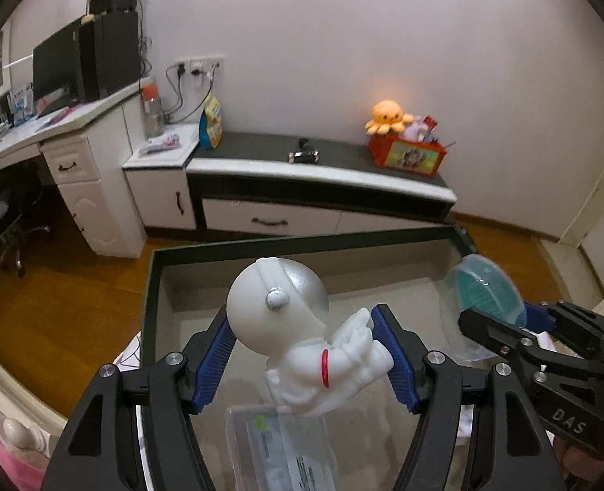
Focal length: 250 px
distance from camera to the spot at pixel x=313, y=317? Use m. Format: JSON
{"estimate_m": 0.09}
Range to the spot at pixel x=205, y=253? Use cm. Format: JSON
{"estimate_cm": 17}
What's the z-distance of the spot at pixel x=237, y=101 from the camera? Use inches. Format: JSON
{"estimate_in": 39}
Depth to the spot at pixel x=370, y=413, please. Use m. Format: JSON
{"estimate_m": 0.15}
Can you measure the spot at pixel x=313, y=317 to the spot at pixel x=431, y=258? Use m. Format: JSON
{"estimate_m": 0.21}
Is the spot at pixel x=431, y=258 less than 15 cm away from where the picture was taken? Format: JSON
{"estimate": false}
